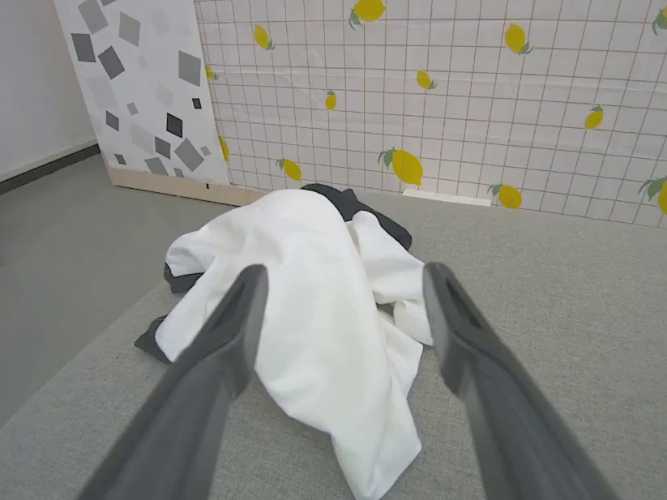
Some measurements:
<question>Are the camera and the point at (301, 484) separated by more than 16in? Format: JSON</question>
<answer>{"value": false}</answer>
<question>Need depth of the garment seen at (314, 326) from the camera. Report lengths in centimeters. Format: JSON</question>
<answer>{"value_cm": 23.7}</answer>
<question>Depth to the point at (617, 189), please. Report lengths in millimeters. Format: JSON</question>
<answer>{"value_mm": 862}</answer>
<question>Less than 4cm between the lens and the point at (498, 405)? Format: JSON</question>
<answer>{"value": false}</answer>
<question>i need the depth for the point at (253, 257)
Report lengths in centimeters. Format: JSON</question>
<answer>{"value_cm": 26.9}</answer>
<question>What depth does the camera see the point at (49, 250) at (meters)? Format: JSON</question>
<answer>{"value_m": 1.194}</answer>
